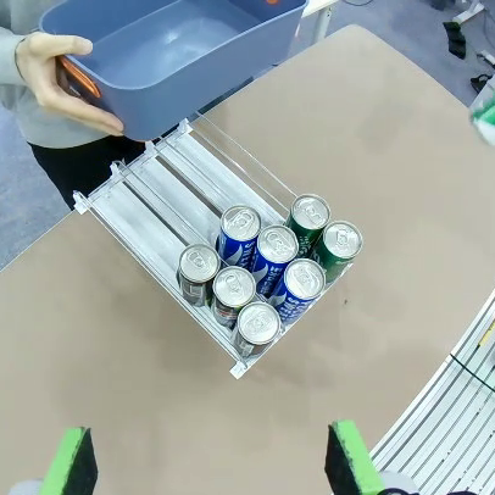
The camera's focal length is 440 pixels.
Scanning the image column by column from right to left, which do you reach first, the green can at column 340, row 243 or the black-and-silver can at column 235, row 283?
The green can.
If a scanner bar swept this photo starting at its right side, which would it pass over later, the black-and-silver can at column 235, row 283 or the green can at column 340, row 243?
The black-and-silver can.
